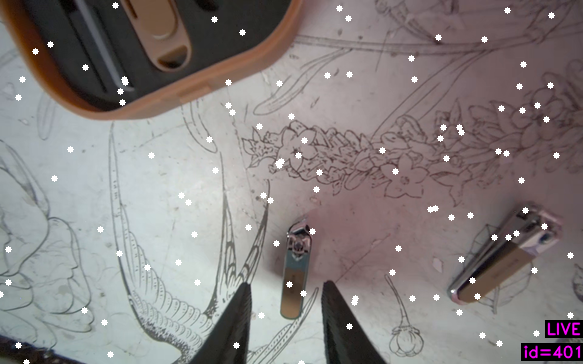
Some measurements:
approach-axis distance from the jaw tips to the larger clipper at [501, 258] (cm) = 0.6
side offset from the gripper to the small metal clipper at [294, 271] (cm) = right: 0.3
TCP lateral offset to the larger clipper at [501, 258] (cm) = right: 9.7
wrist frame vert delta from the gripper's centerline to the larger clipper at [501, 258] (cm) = up: 1.5
